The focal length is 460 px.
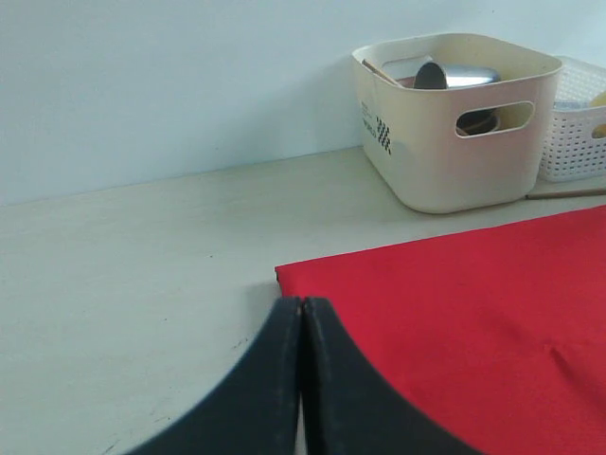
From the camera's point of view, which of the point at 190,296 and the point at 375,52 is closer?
the point at 190,296

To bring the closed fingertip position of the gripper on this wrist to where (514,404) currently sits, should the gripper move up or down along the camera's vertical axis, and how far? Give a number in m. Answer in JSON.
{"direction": "down", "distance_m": 0.094}

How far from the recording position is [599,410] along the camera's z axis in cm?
28.9

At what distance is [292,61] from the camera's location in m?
0.628

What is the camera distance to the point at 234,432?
62mm

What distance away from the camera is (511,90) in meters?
0.447

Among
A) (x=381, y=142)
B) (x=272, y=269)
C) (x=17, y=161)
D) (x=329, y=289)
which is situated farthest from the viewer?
(x=17, y=161)

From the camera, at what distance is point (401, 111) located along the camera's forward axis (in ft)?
1.561

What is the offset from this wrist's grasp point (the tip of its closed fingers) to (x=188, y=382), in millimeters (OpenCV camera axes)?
(-86, 100, 233)

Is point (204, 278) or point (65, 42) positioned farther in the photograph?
point (65, 42)

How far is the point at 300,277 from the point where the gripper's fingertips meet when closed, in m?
0.316

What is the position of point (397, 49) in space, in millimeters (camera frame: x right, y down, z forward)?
(132, -216, 646)

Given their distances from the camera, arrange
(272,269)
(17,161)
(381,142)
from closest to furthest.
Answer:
(272,269), (381,142), (17,161)

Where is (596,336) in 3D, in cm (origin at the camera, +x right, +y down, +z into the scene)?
(21.3, 9.4, 34.0)

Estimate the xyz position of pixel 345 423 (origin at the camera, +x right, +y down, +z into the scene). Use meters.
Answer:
(0.006, 0.030, 0.066)

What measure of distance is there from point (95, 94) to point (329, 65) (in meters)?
0.308

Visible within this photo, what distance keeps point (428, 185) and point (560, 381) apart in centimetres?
23.4

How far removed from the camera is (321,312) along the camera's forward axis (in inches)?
4.16

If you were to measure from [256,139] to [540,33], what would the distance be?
0.435 m

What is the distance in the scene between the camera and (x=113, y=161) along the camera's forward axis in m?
0.653

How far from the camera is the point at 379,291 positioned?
403 millimetres

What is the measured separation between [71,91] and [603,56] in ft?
2.501

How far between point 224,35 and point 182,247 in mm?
277

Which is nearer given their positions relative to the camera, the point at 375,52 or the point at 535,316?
the point at 535,316

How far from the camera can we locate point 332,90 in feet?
2.162

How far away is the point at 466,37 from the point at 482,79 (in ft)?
0.403

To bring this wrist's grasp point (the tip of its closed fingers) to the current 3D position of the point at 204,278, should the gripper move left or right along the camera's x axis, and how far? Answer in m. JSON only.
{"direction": "left", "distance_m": 0.098}
